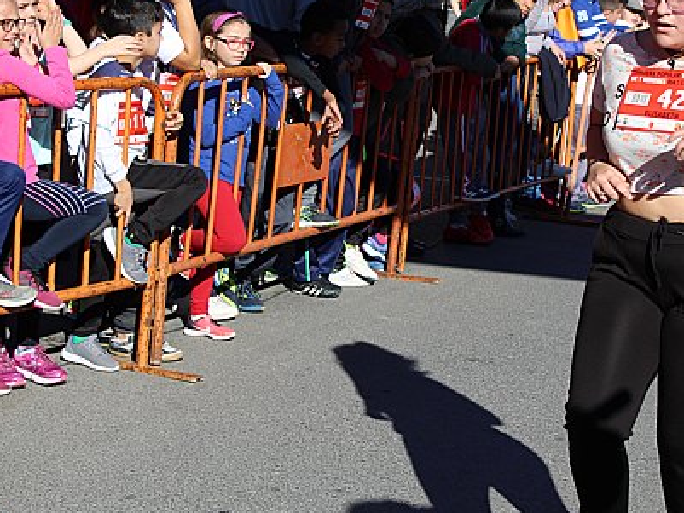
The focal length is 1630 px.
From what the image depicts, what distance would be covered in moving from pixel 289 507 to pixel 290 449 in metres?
0.63

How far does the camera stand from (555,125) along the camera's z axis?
11.4 meters

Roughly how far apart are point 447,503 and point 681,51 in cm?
187

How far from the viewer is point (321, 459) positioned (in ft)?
19.6

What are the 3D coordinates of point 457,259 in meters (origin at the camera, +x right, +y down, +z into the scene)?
(0.71, 0.02, 9.90)

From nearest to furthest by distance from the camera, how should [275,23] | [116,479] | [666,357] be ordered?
[666,357]
[116,479]
[275,23]

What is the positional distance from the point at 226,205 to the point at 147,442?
184cm

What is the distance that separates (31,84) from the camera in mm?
6361

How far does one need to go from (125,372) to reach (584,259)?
3863 millimetres

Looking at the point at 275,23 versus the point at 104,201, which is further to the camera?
the point at 275,23

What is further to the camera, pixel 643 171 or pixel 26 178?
pixel 26 178

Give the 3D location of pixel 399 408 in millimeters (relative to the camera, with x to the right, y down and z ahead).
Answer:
(240, 627, 6744)

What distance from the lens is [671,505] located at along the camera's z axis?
4627 millimetres

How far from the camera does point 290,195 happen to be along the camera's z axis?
8.46 metres

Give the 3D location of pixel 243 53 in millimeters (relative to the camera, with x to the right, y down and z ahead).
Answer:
(-472, -969, 7779)

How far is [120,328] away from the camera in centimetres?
731

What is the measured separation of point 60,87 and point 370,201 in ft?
9.85

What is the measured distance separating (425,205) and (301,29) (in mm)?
1878

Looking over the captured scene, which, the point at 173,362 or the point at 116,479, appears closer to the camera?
the point at 116,479

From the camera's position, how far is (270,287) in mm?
8925

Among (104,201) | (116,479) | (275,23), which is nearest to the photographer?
(116,479)

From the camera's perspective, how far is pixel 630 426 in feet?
14.9

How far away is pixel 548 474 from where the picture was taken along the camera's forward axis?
19.5ft
